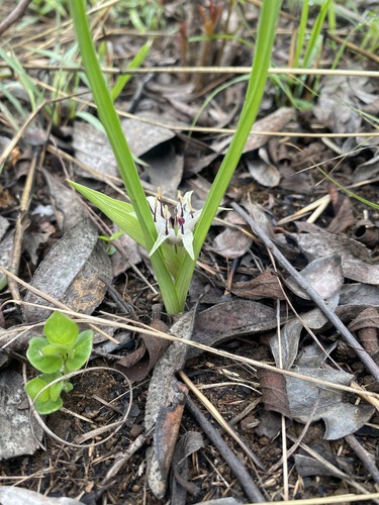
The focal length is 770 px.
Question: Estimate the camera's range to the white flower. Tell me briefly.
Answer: Depth: 0.293 metres.

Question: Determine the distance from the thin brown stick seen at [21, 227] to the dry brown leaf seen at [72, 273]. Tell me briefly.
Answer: About 0.037 metres, straight-line.

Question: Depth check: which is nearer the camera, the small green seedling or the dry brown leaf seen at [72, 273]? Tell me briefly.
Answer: The small green seedling is closer to the camera.

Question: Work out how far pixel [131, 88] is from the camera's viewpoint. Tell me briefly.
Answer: It's about 0.446 metres away.

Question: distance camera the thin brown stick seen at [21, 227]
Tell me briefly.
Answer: About 0.341 metres.

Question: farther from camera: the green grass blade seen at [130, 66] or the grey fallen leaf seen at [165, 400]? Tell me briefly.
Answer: I'd go with the green grass blade.

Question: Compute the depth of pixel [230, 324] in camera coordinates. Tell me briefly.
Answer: Its depth is about 0.302 metres.

